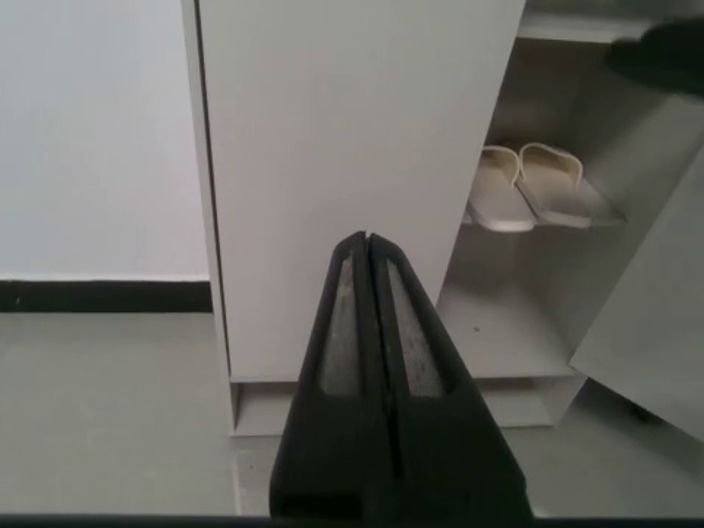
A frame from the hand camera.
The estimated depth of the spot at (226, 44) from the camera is 31.1 cm.
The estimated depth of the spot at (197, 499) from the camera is 55.9 cm.
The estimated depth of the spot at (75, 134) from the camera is 58.1 cm.
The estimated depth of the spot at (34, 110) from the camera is 55.9 cm.
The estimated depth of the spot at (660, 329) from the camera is 52.4 cm.
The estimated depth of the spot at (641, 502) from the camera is 63.3 cm.
